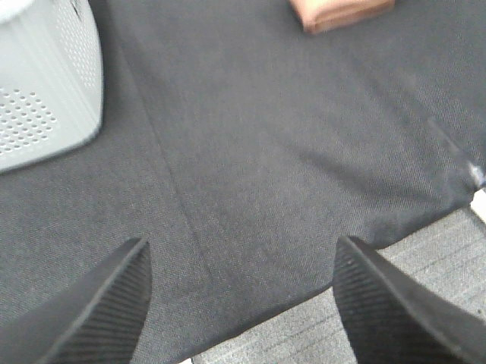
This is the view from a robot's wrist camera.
Question: In the picture from the camera on the wrist, what's the up/down difference between the basket at (45, 92) and the gripper's direction line?
Answer: Up by 1.3 centimetres.

Question: How far to the side of the end effector does the basket at (45, 92) lie?
Answer: Left by 17.4 centimetres.

Question: Forward gap along the gripper's pointing direction between gripper tips and the basket at (45, 92)?
Answer: 24.4 centimetres.

